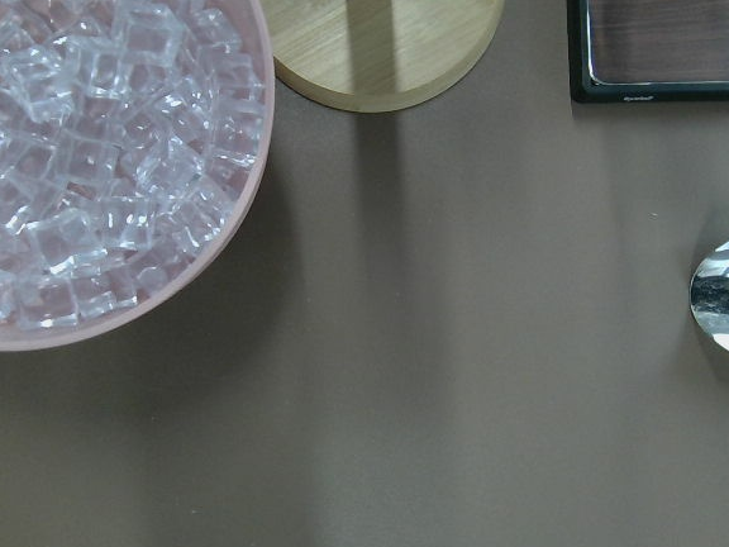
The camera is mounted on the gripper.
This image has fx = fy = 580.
Along the camera's viewing axis, pixel (156, 527) is 31.7 centimetres out.
Pixel (95, 79) sits 27.3 centimetres from the camera.
The picture puts pixel (242, 160) at a depth of 24.8 centimetres.
The estimated depth of pixel (682, 531) from the camera is 31.8 centimetres.
The distance from the camera to pixel (319, 257) is 32.5 centimetres.
The camera sees pixel (41, 228) at a depth of 26.2 centimetres.
Looking through the camera, pixel (684, 218) is about 32.8 centimetres away.
